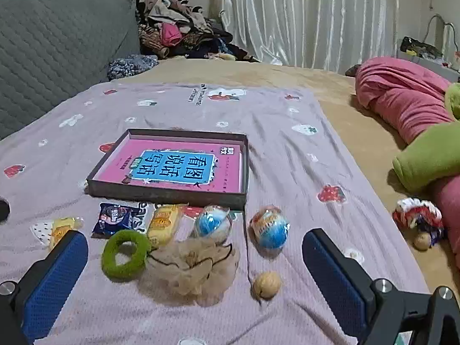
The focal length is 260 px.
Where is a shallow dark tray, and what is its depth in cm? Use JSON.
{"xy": [168, 195], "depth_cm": 44.8}
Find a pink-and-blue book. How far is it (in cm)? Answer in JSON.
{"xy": [174, 168], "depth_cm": 54.7}
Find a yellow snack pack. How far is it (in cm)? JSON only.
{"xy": [164, 225], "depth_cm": 36.1}
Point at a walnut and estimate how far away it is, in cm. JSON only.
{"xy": [267, 284], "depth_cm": 27.5}
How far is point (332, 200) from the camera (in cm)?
42.1
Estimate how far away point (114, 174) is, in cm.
53.0
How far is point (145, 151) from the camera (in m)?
0.609
